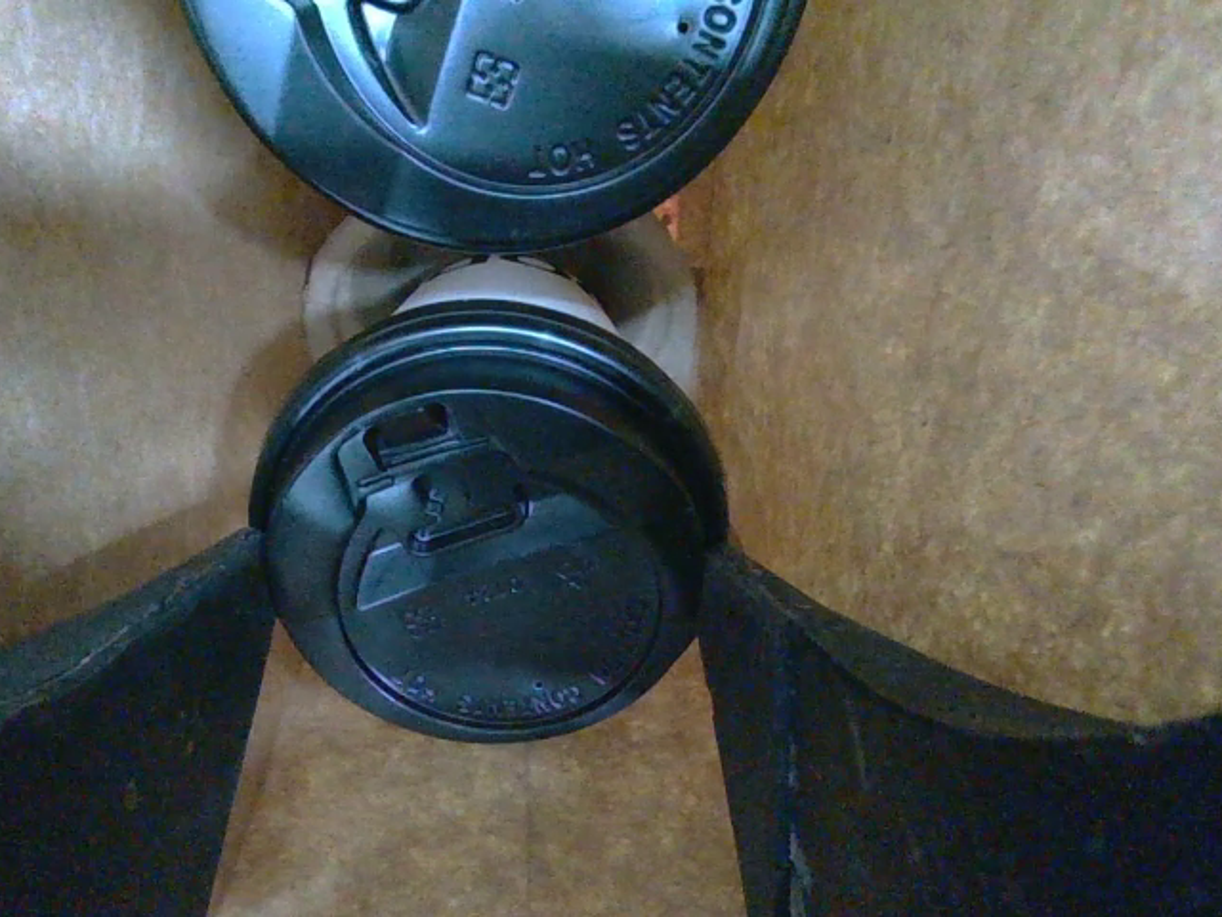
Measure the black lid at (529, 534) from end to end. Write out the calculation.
Actual size ≈ 7.6 cm
Edges: (264, 454), (697, 585)
Size in pixels = √((697 − 264)² + (585 − 454)²) = 452 px
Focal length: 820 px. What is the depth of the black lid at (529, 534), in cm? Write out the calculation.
Distance from the camera = focal length × actual size ÷ size in pixels = 820 × 7.6 ÷ 452 = 13.8 cm
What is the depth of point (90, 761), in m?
0.09
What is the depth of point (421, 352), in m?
0.13
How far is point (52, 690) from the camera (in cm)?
7.9
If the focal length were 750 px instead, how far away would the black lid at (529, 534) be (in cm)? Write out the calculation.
Distance from the camera = focal length × actual size ÷ size in pixels = 750 × 7.6 ÷ 452 = 12.6 cm
